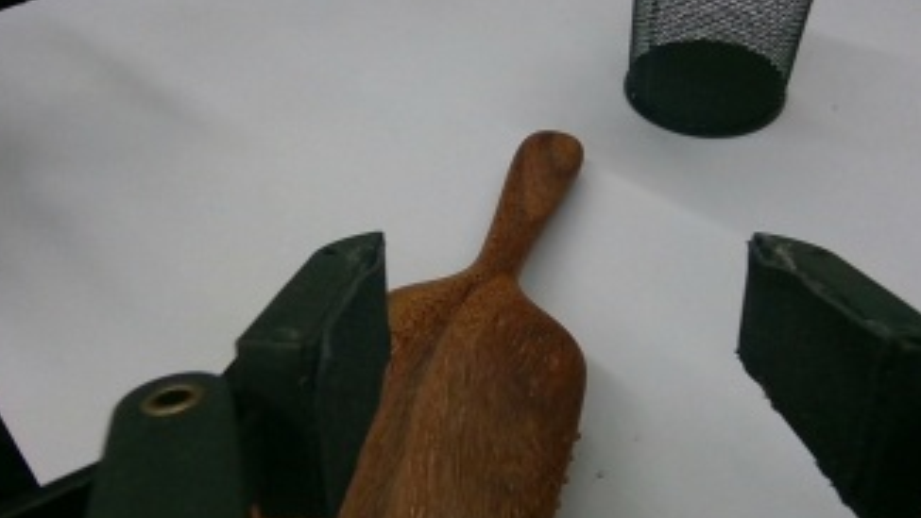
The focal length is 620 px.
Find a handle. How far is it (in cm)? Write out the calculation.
Pixel: (545, 168)
Opposite edges: (502, 193), (550, 217)
Size in the image = √((550 - 502)² + (217 - 193)²) = 54 px
Actual size ≈ 2.2 cm
Depth = focal length × actual size / size in the image = 620 × 2.2 / 54 = 25.3 cm
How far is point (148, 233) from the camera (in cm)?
27.9
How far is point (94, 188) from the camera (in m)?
0.30
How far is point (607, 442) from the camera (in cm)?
20.0
